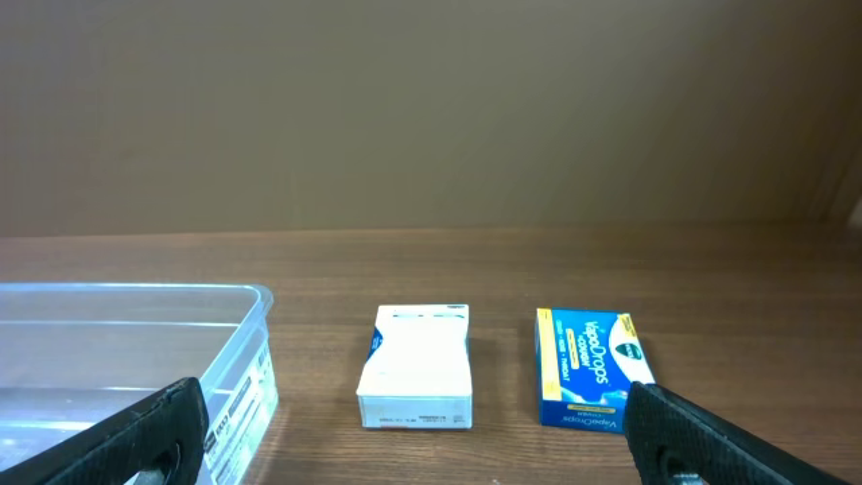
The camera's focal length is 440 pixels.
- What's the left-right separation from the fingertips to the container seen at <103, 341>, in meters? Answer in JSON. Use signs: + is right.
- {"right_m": -0.261}
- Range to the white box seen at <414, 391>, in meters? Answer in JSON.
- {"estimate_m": 0.298}
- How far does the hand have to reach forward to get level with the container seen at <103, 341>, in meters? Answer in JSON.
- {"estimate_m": 0.208}
